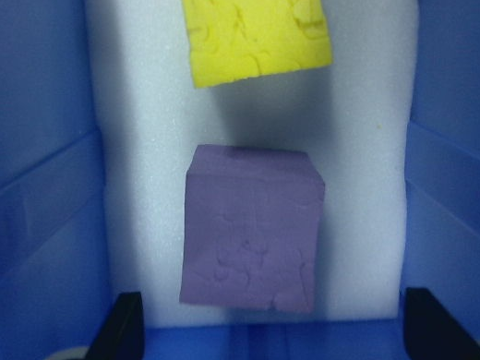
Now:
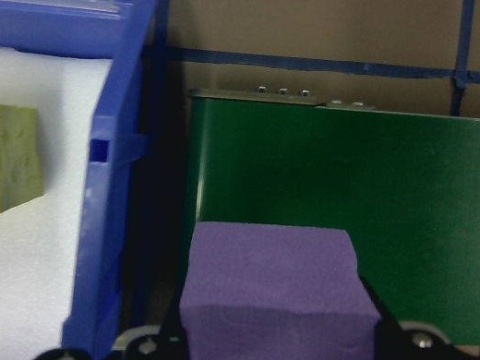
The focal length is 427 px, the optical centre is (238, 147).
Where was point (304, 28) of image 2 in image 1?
out of view
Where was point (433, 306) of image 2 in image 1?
out of view
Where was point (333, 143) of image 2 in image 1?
out of view
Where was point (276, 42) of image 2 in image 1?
out of view
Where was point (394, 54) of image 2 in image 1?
out of view
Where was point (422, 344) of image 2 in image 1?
on the gripper
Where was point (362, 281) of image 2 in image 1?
on the gripper
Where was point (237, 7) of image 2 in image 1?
out of view
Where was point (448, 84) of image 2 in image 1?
out of view
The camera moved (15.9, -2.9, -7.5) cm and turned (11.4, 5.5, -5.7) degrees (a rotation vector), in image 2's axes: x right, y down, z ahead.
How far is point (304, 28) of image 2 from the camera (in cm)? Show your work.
In image 1: out of view, so can't triangulate
Depth ≈ 36.0 cm
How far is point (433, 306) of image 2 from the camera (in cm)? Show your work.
In image 1: out of view, so can't triangulate
Depth ≈ 29.9 cm
